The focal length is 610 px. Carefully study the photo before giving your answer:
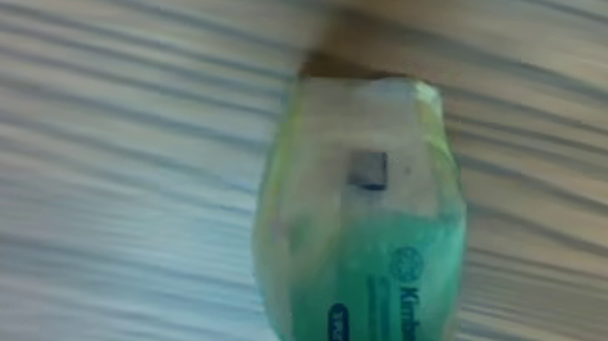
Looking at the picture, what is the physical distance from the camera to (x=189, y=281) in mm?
139

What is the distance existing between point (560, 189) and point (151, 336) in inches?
3.83

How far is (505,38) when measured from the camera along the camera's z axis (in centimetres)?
10.9

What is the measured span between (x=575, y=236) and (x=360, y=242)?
69 mm

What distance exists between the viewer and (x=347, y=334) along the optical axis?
0.260 ft

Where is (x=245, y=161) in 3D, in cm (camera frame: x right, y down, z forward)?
(-1.1, -0.2, 12.5)

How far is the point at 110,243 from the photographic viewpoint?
5.38 inches

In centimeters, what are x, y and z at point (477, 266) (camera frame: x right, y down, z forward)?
(3.8, 2.1, 13.1)

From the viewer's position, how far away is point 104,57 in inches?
4.65

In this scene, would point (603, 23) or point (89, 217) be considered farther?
point (89, 217)

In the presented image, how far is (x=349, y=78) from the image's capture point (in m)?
0.115

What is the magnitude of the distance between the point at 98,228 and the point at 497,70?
0.088 metres

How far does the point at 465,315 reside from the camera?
0.452 feet

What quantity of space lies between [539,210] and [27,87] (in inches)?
4.07

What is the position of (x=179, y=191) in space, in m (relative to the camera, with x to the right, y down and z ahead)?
(-0.024, 0.004, 0.129)

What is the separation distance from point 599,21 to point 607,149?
0.027m

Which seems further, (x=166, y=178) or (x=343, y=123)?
(x=166, y=178)

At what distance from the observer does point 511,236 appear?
12.7 centimetres

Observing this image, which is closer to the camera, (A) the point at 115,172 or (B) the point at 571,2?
(B) the point at 571,2

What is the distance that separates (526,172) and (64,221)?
0.315ft

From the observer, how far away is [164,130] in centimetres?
12.4
